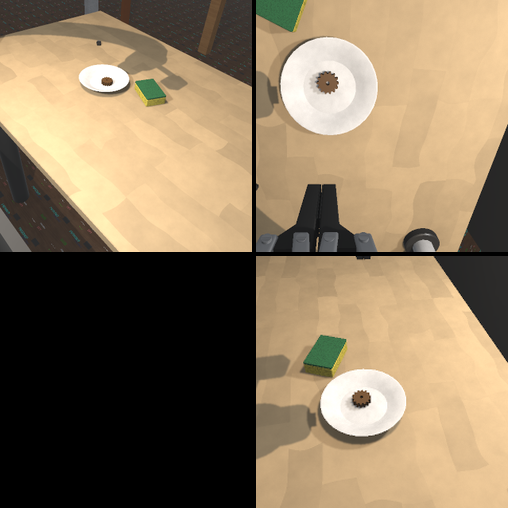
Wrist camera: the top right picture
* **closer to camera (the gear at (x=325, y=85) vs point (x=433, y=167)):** The gear at (x=325, y=85).
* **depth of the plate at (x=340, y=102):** 41.9 cm.
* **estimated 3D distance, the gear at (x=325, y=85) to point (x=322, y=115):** 6.2 cm.
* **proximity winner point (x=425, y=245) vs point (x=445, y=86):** Point (x=445, y=86).
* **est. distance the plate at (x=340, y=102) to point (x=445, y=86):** 19.9 cm.
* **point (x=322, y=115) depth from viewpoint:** 41.9 cm.
